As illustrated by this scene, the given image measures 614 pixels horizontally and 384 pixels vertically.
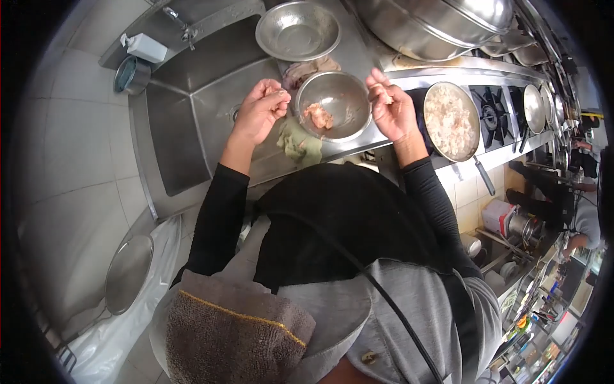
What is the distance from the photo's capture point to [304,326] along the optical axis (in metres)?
0.128

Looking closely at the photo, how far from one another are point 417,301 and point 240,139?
358 mm

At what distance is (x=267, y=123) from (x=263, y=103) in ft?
0.159

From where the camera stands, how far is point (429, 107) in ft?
1.688

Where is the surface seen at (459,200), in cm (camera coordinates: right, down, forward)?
(127.3, 4.5, 137.2)

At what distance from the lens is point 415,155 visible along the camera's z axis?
0.342 m

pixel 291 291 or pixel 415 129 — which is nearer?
pixel 291 291

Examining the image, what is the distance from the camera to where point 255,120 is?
12.69 inches

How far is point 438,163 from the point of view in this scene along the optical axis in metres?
0.599

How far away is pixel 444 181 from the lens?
1.401 m

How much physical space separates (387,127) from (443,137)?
35.6 centimetres

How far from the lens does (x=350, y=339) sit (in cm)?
12.7

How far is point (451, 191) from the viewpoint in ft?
4.496

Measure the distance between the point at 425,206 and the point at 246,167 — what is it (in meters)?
0.344

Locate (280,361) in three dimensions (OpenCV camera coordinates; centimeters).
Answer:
(-2.4, 12.5, 10.7)

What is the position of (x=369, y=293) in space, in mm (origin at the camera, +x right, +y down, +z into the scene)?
(54, 93, 165)

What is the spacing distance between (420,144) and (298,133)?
0.283 meters

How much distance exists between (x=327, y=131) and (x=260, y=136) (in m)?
0.217

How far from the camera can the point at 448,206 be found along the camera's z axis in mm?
326
